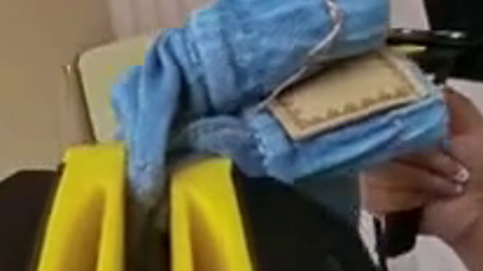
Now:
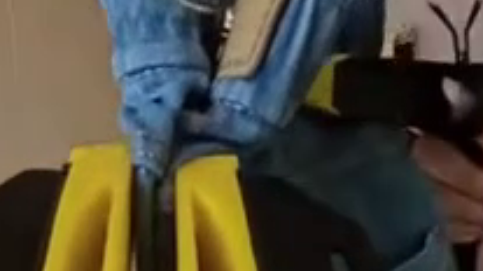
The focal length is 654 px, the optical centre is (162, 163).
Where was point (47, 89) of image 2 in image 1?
out of view
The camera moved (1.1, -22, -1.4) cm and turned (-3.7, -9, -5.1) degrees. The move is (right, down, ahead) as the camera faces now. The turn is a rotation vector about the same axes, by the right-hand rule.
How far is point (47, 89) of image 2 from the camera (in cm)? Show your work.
In image 1: out of view, so can't triangulate
Estimated depth ≈ 232.3 cm
